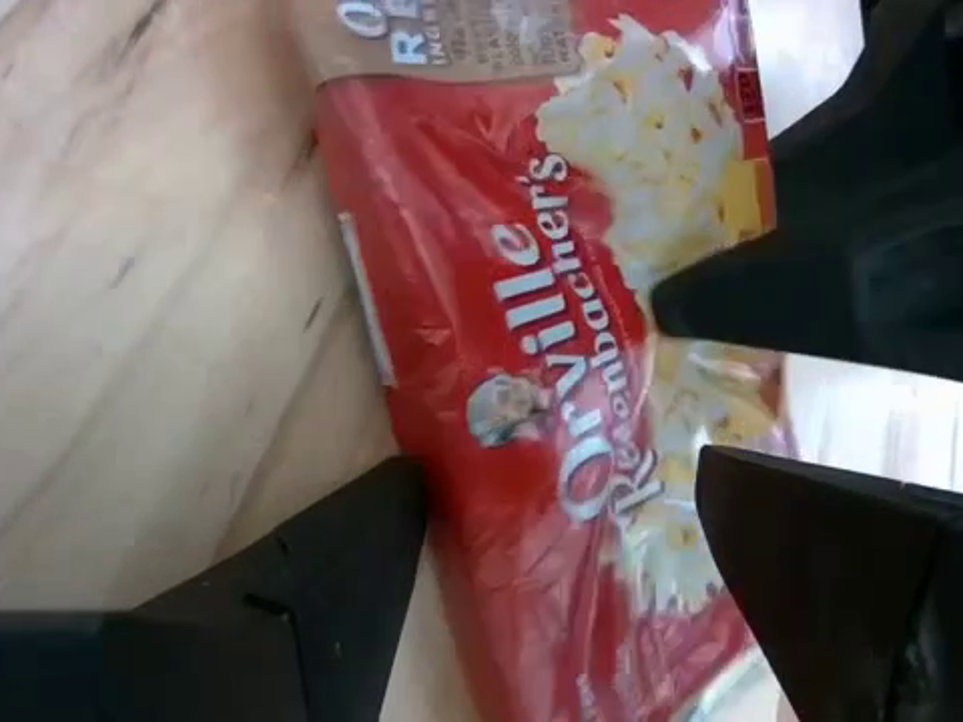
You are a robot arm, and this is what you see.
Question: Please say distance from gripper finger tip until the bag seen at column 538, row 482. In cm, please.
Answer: 1.5 cm in a straight line.

